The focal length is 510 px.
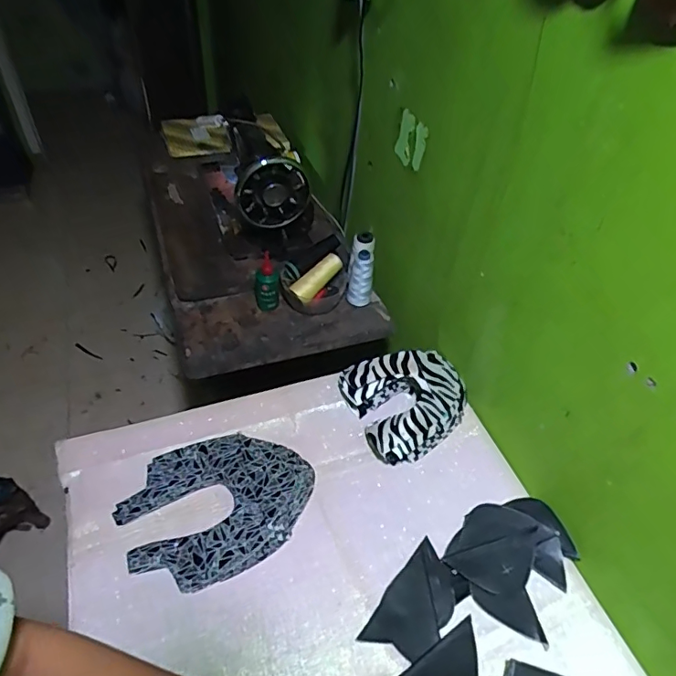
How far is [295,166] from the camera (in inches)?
37.60

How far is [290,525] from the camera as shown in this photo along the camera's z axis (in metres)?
0.675

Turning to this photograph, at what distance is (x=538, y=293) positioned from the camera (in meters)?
0.656

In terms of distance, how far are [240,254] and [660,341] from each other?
2.580 feet

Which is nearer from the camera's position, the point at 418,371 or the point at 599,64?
the point at 599,64

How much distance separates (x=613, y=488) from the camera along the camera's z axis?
592mm

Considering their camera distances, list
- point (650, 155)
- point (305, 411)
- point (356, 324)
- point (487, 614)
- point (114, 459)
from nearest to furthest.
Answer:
1. point (650, 155)
2. point (487, 614)
3. point (114, 459)
4. point (305, 411)
5. point (356, 324)

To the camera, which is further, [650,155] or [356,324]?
[356,324]

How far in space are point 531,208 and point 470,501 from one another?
39.9 centimetres

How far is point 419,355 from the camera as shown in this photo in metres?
0.821

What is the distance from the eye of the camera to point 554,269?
61.8 cm

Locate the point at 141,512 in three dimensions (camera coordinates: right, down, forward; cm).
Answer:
(-26.3, 23.3, 68.8)

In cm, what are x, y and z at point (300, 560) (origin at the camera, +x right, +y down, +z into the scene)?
(-4.9, 28.5, 65.9)

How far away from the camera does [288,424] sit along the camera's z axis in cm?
80.1

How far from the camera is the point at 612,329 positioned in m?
0.548

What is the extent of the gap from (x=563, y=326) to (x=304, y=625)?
1.545 ft

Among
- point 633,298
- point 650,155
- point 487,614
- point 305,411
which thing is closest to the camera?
point 650,155

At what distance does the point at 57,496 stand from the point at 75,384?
0.406 m

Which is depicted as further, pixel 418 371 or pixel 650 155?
pixel 418 371

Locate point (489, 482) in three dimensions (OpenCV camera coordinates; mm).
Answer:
(216, 207, 735)

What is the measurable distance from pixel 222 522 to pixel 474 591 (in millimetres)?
331

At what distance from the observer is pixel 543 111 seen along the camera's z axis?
1.921ft

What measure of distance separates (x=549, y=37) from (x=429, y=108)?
30.6cm
